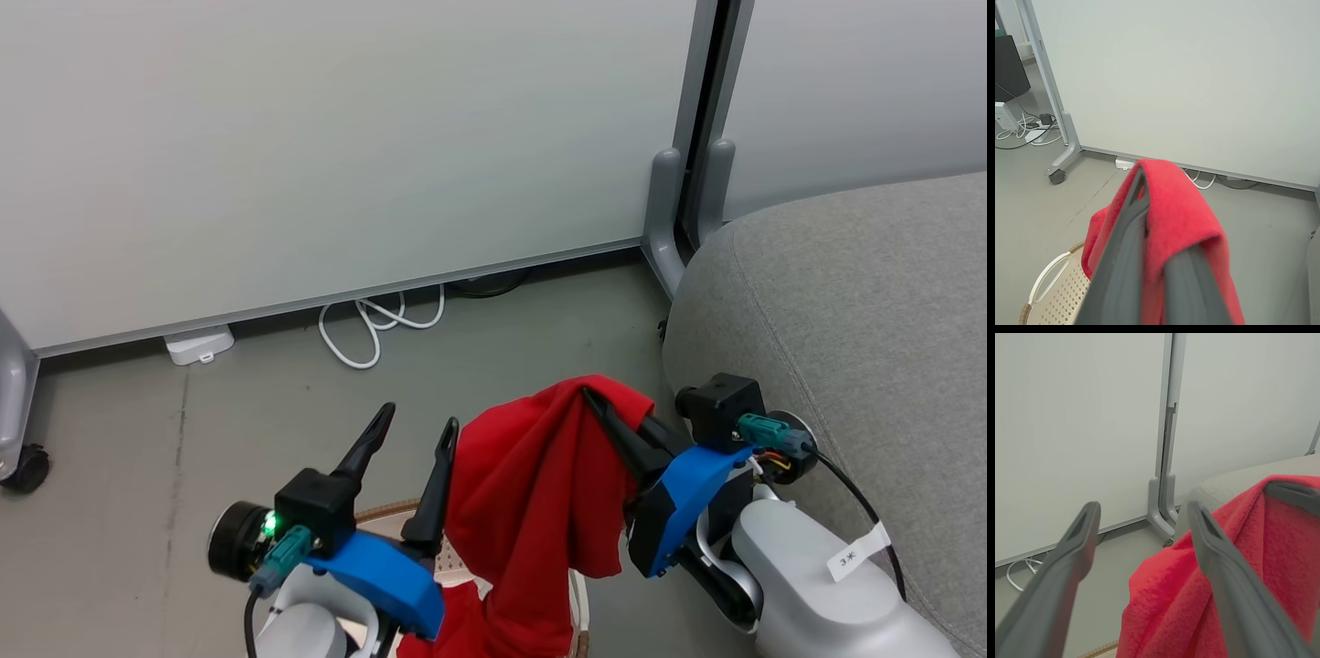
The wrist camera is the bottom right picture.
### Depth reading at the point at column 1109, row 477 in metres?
0.756 m

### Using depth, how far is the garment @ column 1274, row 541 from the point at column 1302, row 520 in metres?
0.022 m

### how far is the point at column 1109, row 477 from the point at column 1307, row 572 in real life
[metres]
0.665 m

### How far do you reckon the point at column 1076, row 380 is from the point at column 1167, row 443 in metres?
0.370 m

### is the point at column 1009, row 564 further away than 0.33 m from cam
yes

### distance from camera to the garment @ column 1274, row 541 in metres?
0.158 m

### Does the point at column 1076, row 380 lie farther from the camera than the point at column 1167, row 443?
no

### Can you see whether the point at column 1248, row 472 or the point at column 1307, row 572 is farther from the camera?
the point at column 1248, row 472

